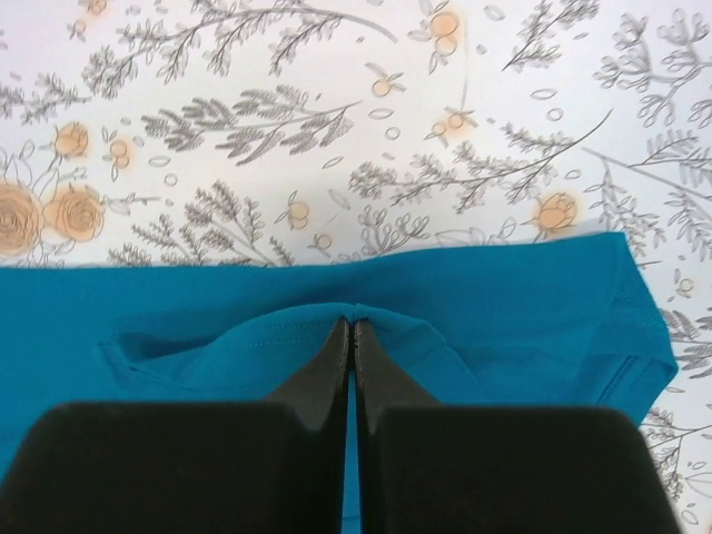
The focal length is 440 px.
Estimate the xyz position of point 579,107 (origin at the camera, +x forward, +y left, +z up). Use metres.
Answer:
(0.210, -0.108, 0.080)

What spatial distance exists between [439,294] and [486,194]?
0.055 m

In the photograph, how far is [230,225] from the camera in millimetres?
227

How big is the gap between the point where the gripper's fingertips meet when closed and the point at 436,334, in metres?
0.070

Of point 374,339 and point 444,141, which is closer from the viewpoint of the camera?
point 374,339

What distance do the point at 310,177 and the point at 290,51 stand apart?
6.3 centimetres

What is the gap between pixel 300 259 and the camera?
226 mm

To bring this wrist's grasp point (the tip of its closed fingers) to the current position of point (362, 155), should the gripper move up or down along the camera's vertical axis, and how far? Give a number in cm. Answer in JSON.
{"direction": "up", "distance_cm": 7.8}

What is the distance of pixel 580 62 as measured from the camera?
0.208 m

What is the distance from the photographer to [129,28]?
0.724 ft

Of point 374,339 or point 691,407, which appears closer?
point 374,339

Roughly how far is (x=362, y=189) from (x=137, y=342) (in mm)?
143

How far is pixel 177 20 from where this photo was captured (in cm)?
21.9

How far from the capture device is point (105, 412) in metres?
0.034

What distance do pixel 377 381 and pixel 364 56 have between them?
17.9 cm

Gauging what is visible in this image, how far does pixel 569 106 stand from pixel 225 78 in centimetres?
17.1

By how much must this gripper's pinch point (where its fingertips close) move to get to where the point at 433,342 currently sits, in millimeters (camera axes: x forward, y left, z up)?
(56, -38, -14)

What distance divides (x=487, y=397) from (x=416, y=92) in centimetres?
15.5

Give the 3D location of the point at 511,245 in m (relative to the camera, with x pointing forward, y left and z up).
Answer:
(0.216, -0.077, 0.013)

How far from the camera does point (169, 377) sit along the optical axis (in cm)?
22.5

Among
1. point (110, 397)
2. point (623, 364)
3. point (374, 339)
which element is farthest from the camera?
point (110, 397)

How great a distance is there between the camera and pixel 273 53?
21.7cm

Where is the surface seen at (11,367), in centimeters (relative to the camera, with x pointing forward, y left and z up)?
(23.7, 18.9, -5.3)

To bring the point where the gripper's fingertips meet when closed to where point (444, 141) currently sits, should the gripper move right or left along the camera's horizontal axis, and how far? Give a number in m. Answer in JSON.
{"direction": "right", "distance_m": 0.045}

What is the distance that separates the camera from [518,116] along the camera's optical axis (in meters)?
0.213

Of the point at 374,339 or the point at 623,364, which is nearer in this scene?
the point at 374,339

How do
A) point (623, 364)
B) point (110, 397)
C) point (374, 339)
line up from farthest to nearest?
point (110, 397)
point (623, 364)
point (374, 339)
